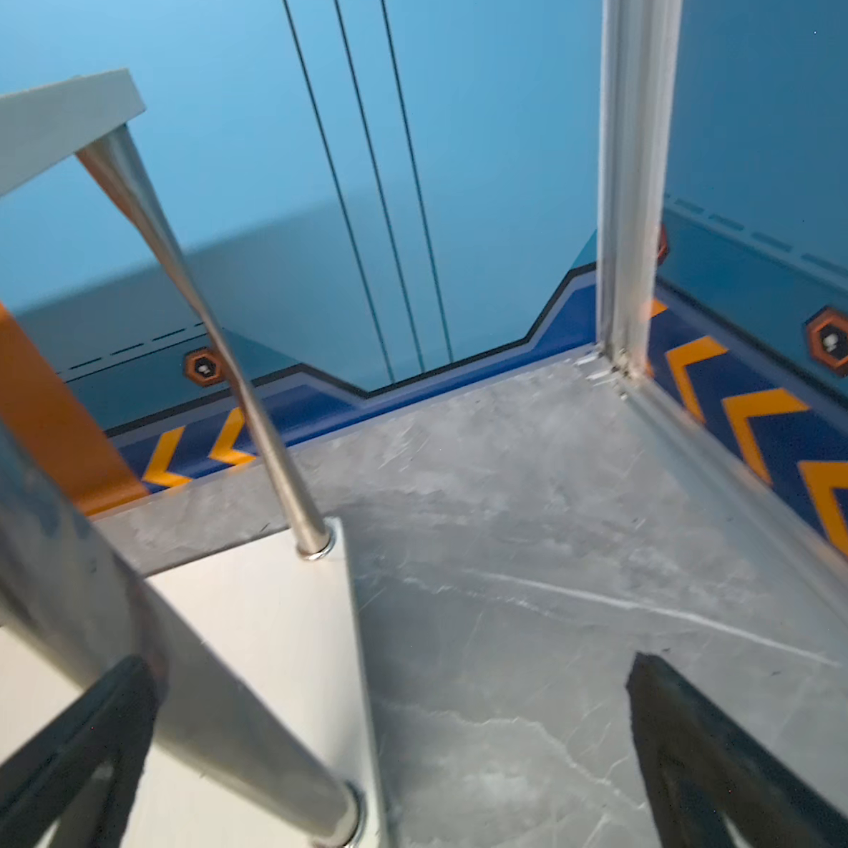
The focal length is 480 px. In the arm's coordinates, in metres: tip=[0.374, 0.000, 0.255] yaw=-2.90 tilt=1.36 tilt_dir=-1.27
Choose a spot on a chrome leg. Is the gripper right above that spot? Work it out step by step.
Chrome leg: at (111, 160)
Where the gripper would land: below the image
Error right in the image ≈ -0.097 m
Error up in the image ≈ 0.168 m
Image right, in the arm's axes = (cos(yaw), sin(yaw)) = (cos(-2.90), sin(-2.90)) = (-0.971, -0.239)
Image up, in the arm's axes = (-sin(yaw), cos(yaw)) = (0.239, -0.971)
Move = error right · image right + error up · image up = -0.097 · (-0.971, -0.239) + 0.168 · (0.239, -0.971) = (0.134, -0.140) m
Goal = tip + move = (0.374, 0.000) + (0.134, -0.140) = (0.508, -0.140) m
Distance to move = √(0.134² + (-0.140)²) = 0.194 m
Lined up (within 0.02 m)? 0.194 ≥ 0.02, so no
